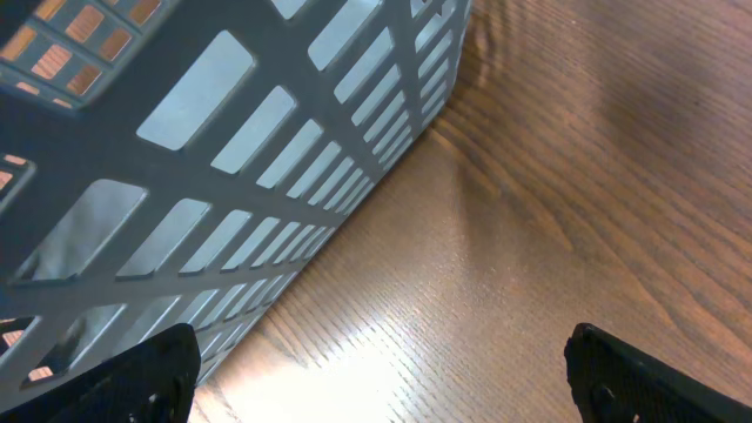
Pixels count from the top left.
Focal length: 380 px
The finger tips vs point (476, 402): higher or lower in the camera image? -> In the camera image, the finger tips appear higher than point (476, 402).
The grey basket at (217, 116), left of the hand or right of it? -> Left, no doubt.
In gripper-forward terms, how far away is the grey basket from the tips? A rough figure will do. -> Still 1 centimetre.
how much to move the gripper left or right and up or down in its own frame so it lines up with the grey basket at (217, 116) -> The gripper should go 3.3 cm to the left and 5.5 cm up.
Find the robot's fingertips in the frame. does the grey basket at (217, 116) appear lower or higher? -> In the frame, the grey basket at (217, 116) appears higher than the robot's fingertips.
